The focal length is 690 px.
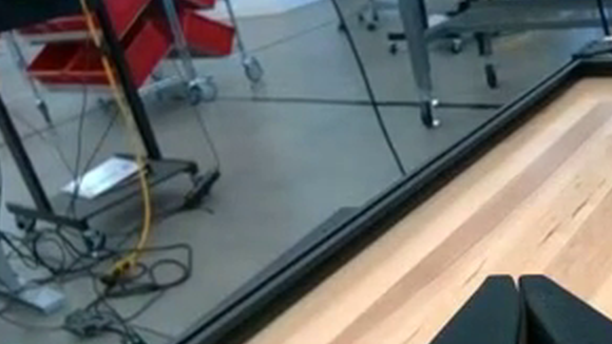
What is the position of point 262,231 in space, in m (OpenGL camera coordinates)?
(-0.144, -0.216, -2.590)

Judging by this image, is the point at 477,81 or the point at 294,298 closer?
the point at 294,298

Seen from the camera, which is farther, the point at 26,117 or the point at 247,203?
the point at 26,117

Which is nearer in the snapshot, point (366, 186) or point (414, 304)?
point (414, 304)

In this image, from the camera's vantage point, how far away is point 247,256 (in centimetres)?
244.3

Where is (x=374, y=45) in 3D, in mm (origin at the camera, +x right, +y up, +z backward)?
(483, 871, -4733)

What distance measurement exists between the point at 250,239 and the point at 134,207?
767 mm

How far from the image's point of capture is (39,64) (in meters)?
4.822

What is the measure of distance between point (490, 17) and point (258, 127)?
135.8 cm

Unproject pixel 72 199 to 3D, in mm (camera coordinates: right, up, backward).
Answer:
(-910, -113, -3019)

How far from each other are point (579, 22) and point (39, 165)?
2669 millimetres

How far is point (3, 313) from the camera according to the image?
2.548 m

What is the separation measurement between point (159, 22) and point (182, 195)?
154.1 cm

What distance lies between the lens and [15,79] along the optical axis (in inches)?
200.29

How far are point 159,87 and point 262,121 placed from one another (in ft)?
3.889

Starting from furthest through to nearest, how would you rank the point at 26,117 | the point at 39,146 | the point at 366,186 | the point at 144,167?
the point at 26,117, the point at 39,146, the point at 144,167, the point at 366,186

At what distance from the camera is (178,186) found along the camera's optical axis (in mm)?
3255

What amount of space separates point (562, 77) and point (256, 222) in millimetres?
2026

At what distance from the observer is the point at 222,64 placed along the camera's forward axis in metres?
5.231

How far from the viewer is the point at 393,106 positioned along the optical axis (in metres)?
3.537

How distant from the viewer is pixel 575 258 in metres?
0.406

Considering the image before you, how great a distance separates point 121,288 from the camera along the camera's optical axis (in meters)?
2.485

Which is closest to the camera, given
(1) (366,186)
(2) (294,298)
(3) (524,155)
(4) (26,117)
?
(2) (294,298)
